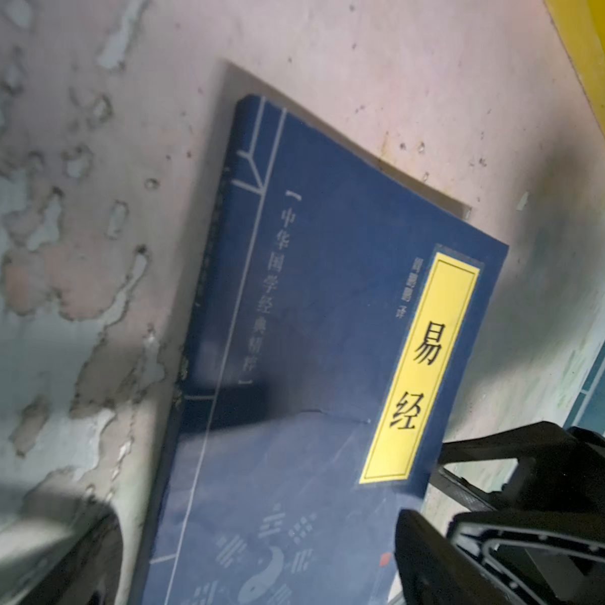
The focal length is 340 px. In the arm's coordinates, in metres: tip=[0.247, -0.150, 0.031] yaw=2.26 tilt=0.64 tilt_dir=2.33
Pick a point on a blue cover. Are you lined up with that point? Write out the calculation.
Blue cover: pixel (271, 530)
Going straight down, the gripper lands at: (231, 497)
Gap right in the image ≈ 0.014 m
Gap up in the image ≈ -0.021 m
Image right, in the arm's axes = (cos(yaw), sin(yaw)) = (cos(2.26), sin(2.26)) = (-0.636, 0.772)
Image up, in the arm's axes = (-sin(yaw), cos(yaw)) = (-0.772, -0.636)
Move = gap right · image right + gap up · image up = 0.014 · (-0.636, 0.772) + (-0.021) · (-0.772, -0.636) = (0.007, 0.024) m
Target = tip + move = (0.247, -0.150) + (0.007, 0.024) = (0.254, -0.126) m
Distance to move = √(0.007² + 0.024²) = 0.025 m
Lined up (within 0.02 m)? 0.025 ≥ 0.02, so no
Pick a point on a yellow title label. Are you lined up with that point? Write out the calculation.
Yellow title label: pixel (446, 295)
Going straight down, the gripper lands at: (231, 497)
Gap right in the image ≈ 0.091 m
Gap up in the image ≈ 0.044 m
Image right, in the arm's axes = (cos(yaw), sin(yaw)) = (cos(2.26), sin(2.26)) = (-0.636, 0.772)
Image up, in the arm's axes = (-sin(yaw), cos(yaw)) = (-0.772, -0.636)
Move = gap right · image right + gap up · image up = 0.091 · (-0.636, 0.772) + 0.044 · (-0.772, -0.636) = (-0.092, 0.042) m
Target = tip + move = (0.247, -0.150) + (-0.092, 0.042) = (0.155, -0.108) m
Distance to move = √((-0.092)² + 0.042²) = 0.101 m
Lined up (within 0.02 m)? 0.101 ≥ 0.02, so no
